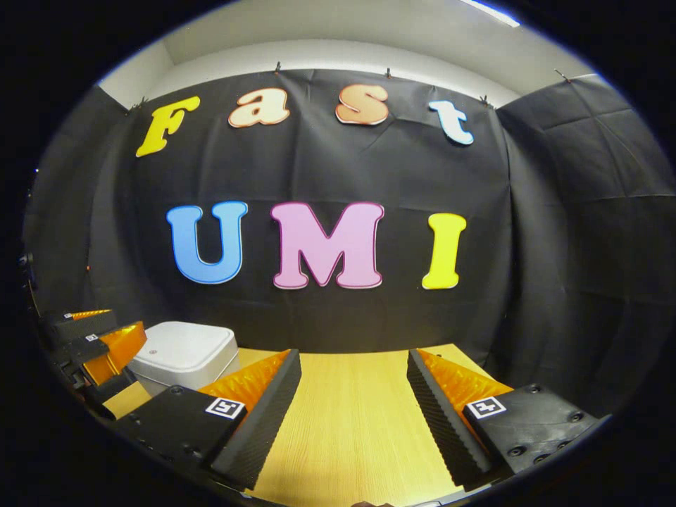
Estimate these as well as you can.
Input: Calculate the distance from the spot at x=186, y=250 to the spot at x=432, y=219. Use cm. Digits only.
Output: 88.2
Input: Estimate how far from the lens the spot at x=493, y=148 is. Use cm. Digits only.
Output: 73.1
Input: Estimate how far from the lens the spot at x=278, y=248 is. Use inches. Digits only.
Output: 27.8
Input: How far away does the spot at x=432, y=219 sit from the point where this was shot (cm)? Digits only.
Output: 73.1
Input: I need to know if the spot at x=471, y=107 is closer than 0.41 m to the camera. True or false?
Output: False.
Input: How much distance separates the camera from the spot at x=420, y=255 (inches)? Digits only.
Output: 29.3
